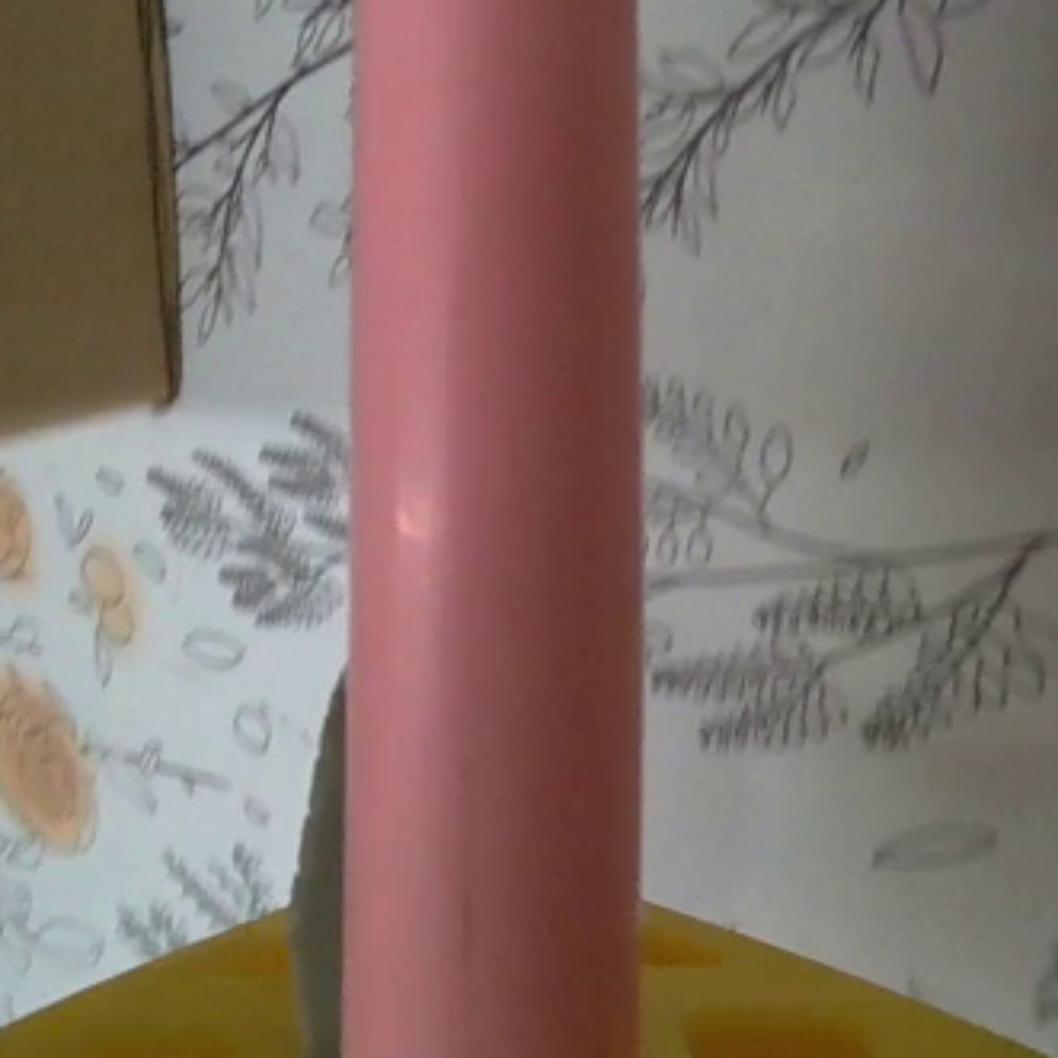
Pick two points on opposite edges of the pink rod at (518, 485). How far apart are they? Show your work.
Physical size ≈ 1.3 cm
Edge pixels: (357, 484), (638, 486)
Size in the image = √((638 − 357)² + (486 − 484)²) = 281 px
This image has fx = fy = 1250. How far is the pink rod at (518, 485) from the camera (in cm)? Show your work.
Depth = focal length × physical size / size in the image = 1250 × 1.3 / 281 = 5.8 cm
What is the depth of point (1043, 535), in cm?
9.3
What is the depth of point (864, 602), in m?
0.103
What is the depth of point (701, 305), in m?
0.106
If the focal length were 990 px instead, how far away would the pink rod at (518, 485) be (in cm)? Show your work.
Depth = focal length × physical size / size in the image = 990 × 1.3 / 281 = 4.6 cm
